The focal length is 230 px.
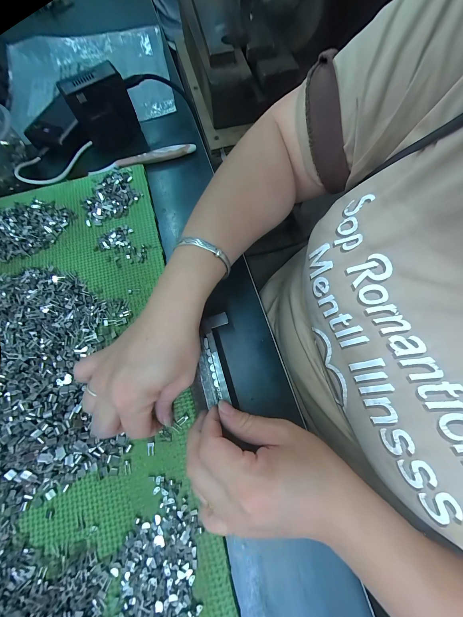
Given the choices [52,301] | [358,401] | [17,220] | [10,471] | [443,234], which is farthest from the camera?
[17,220]

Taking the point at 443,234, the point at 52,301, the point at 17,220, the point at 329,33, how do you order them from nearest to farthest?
the point at 443,234, the point at 52,301, the point at 17,220, the point at 329,33

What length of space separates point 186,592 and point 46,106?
2.151ft

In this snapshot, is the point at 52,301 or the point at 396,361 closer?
the point at 396,361

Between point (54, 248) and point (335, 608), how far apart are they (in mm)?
443

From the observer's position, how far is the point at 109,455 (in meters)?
0.21

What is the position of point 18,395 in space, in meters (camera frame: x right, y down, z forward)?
(-0.191, 0.079, 0.207)

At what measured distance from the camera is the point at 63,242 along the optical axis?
0.29m

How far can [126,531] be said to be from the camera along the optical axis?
189 mm

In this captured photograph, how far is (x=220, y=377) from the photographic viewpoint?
0.21 m

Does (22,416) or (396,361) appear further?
(22,416)

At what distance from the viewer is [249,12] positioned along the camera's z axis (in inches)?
12.48

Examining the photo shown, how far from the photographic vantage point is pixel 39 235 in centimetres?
28.8

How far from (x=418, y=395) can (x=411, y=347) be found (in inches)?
1.11

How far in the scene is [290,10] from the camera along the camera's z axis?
1.100 feet

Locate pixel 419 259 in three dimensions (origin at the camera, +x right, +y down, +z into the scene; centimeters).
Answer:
(11.8, -3.1, 14.4)

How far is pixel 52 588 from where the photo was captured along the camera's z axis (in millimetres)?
177

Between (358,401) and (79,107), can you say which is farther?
(79,107)

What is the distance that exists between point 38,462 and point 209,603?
0.17 metres

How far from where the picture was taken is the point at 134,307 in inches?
9.95

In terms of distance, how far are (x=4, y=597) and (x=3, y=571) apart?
16mm

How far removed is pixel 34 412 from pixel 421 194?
0.33 metres

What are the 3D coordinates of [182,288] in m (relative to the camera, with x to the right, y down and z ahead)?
(-0.037, -0.015, 0.175)
